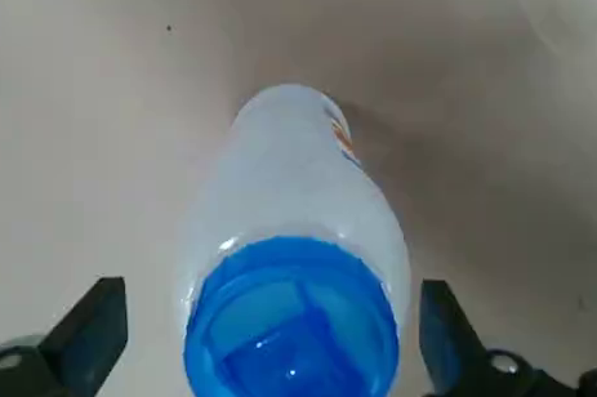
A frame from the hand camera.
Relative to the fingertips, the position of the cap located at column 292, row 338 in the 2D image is lower.
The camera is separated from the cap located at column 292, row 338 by 11.3 cm.
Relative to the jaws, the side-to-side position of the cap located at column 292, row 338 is 0.7 cm to the right.
